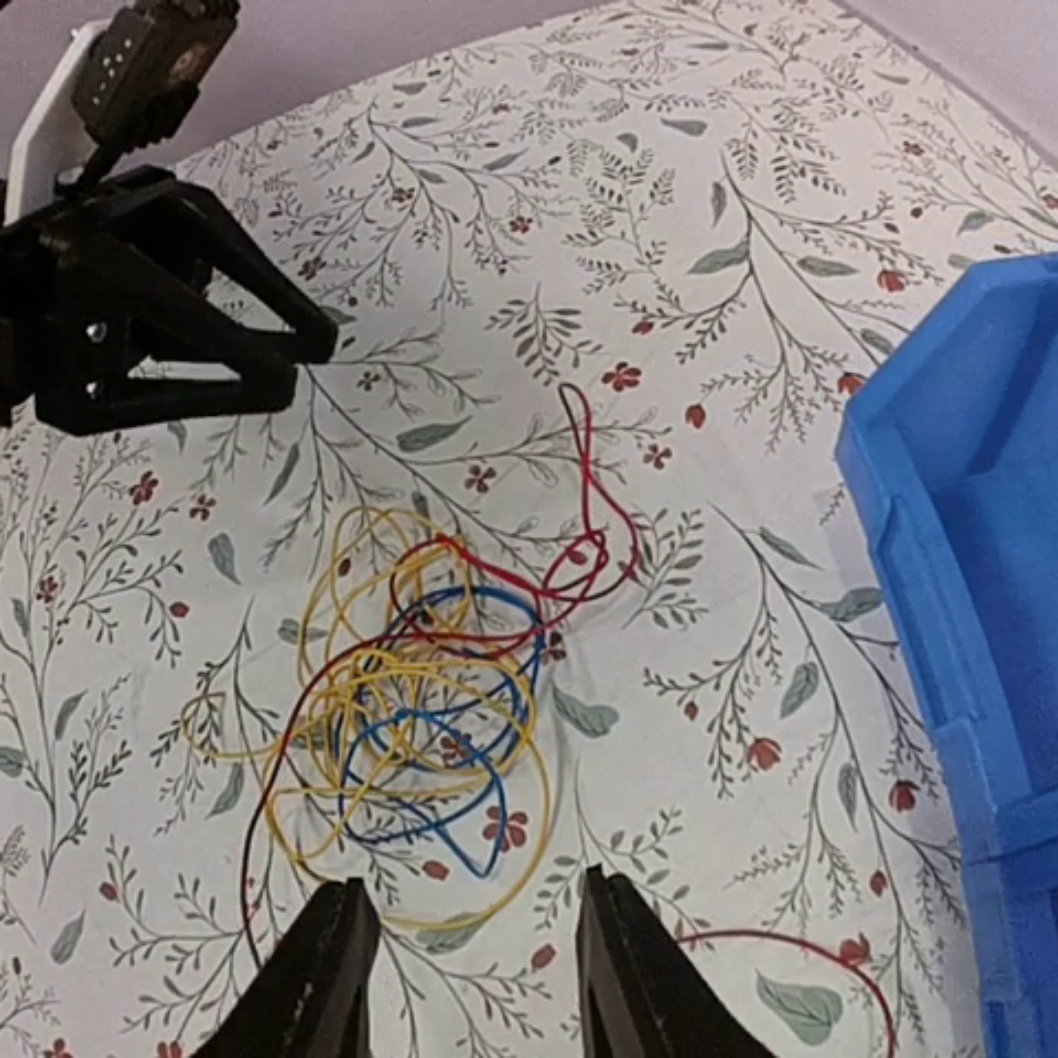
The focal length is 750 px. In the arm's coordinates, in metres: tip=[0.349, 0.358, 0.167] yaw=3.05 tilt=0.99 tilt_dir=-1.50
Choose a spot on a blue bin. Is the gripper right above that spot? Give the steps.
Blue bin: pixel (999, 452)
Where the gripper would land: (588, 911)
Error right in the picture ≈ 0.179 m
Error up in the picture ≈ 0.138 m
Picture right, in the arm's axes = (cos(yaw), sin(yaw)) = (cos(3.05), sin(3.05)) = (-0.996, 0.091)
Picture up, in the arm's axes = (-sin(yaw), cos(yaw)) = (-0.091, -0.996)
Move = error right × picture right + error up × picture up = 0.179 × (-0.996, 0.091) + 0.138 × (-0.091, -0.996) = (-0.191, -0.121) m
Target = tip + move = (0.349, 0.358) + (-0.191, -0.121) = (0.158, 0.237) m
Length of the move = √((-0.191)² + (-0.121)²) = 0.226 m
Lined up (within 0.02 m)? 0.226 ≥ 0.02, so no
